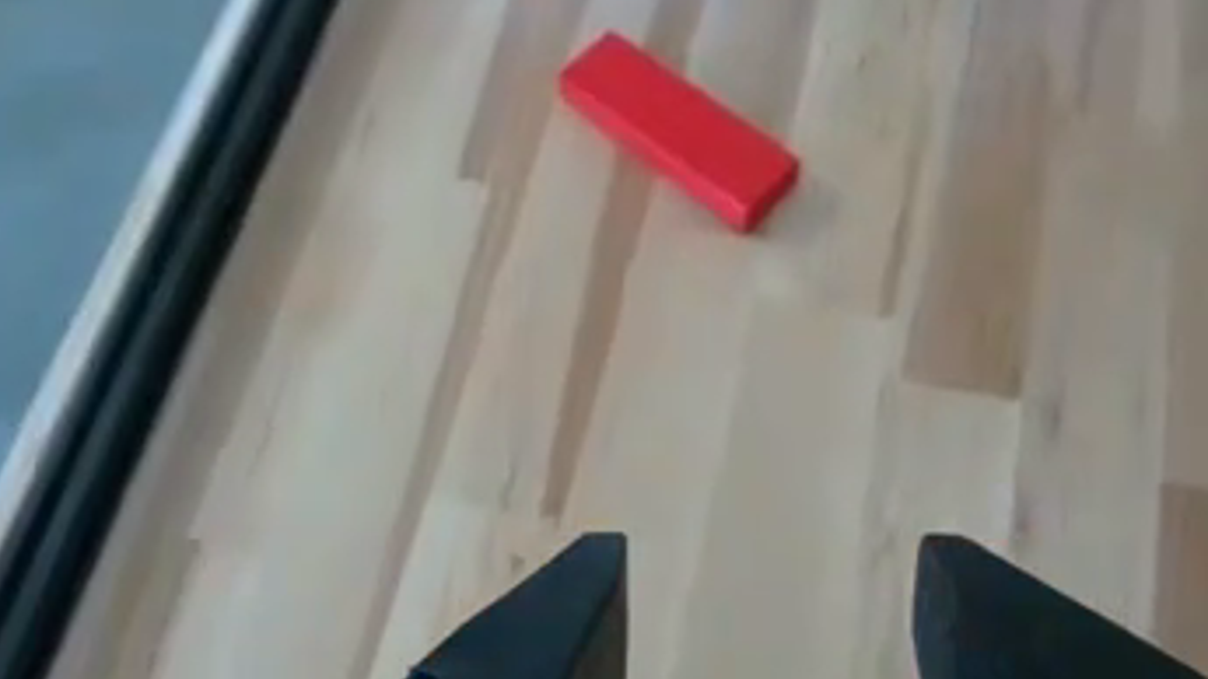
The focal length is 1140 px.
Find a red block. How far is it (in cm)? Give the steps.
Location: (660, 117)
Endpoints: (651, 163), (703, 92)
Apparent size = √((703 - 651)² + (163 - 92)²) = 88 px
True size ≈ 3.2 cm
Distance from the camera = focal length × true size / apparent size = 1140 × 3.2 / 88 = 41.5 cm
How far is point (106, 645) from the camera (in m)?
0.343
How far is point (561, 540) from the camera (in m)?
0.350
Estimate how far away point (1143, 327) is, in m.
0.371
